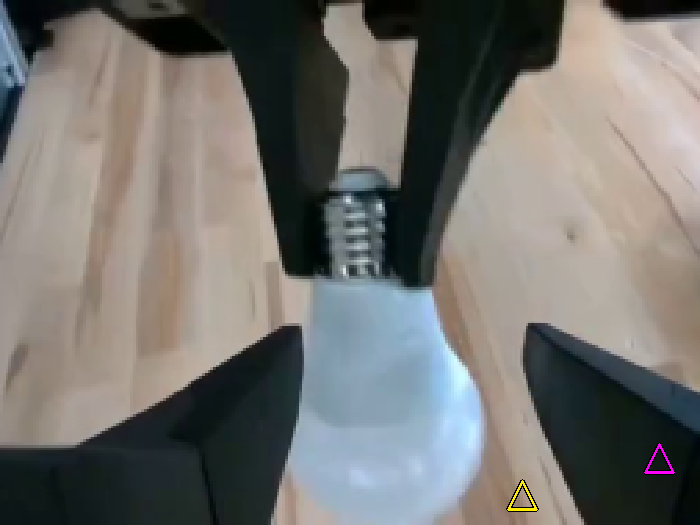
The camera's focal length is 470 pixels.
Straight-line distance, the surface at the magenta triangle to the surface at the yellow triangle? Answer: ~19.1 cm
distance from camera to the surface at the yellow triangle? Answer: ~22.5 cm
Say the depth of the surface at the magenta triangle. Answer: ~6.1 cm
